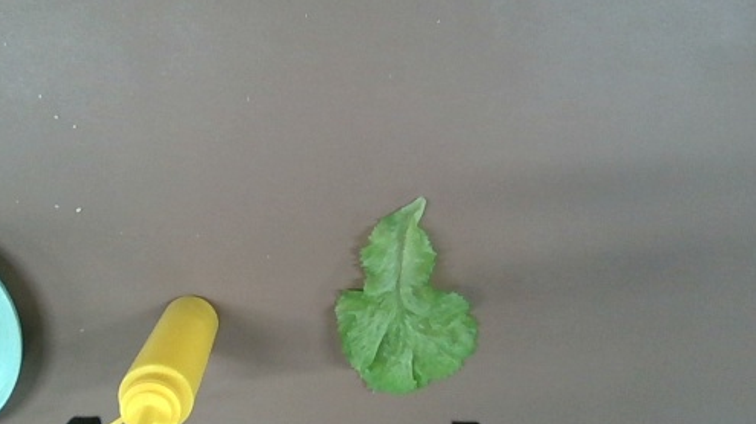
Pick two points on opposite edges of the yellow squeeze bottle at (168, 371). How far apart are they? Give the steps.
Physical size ~ 4.6 cm
Endpoints: (134, 359), (199, 382)
Size in pixels = sqrt((199 - 134)**2 + (382 - 359)**2) = 69 px
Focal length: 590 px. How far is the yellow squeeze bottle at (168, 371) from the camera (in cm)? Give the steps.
Distance from the camera = focal length * physical size / size in pixels = 590 * 4.6 / 69 = 39.3 cm
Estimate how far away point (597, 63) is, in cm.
46.2
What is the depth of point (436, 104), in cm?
46.9
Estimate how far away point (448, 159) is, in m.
0.479
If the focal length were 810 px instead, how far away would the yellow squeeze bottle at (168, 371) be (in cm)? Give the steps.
Distance from the camera = focal length * physical size / size in pixels = 810 * 4.6 / 69 = 54.0 cm
